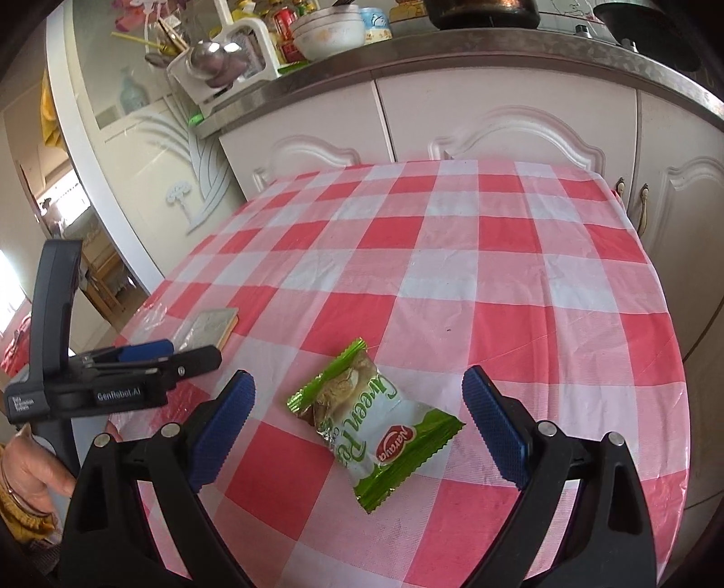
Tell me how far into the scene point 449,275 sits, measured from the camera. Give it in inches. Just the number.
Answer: 7.8
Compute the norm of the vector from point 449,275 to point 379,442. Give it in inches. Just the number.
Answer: 5.3
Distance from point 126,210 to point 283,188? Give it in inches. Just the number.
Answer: 14.6
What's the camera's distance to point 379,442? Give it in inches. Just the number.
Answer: 4.2
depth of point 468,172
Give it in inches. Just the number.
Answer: 12.7
